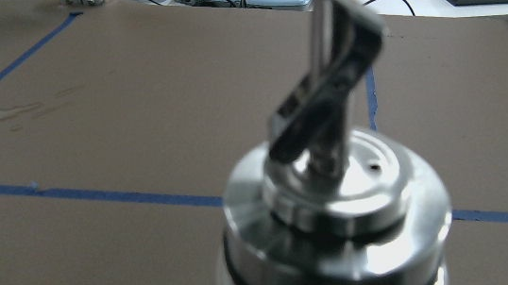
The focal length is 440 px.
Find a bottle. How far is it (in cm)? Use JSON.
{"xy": [332, 270], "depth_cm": 13.0}
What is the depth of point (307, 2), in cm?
88.5
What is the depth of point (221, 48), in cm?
53.8
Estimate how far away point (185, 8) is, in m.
0.643
